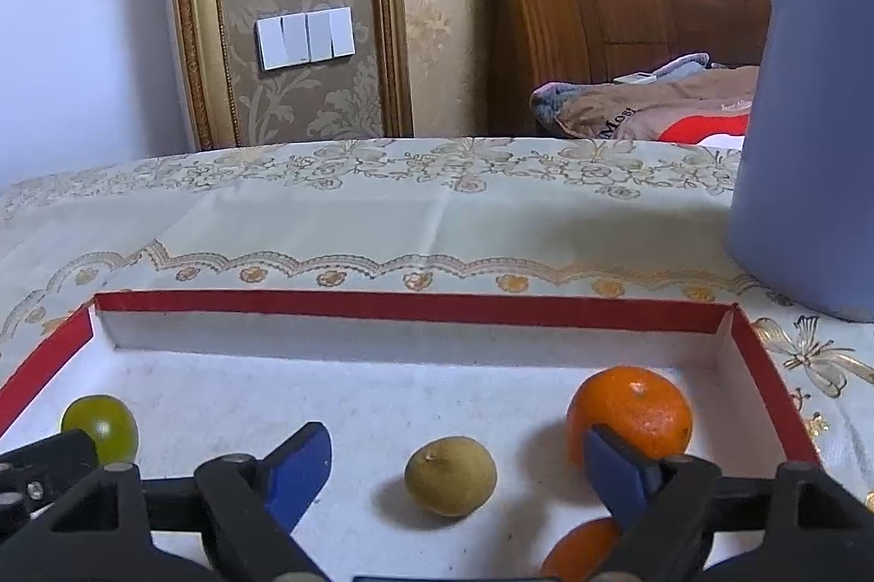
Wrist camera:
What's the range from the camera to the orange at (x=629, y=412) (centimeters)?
16.9 centimeters

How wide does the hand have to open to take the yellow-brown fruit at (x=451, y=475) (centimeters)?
2.9 centimeters

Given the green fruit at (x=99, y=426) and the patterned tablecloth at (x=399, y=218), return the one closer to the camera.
the green fruit

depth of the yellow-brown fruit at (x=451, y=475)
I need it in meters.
0.165 meters

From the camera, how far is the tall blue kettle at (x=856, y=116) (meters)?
0.220 meters

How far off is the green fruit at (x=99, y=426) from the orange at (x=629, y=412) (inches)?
7.8 inches

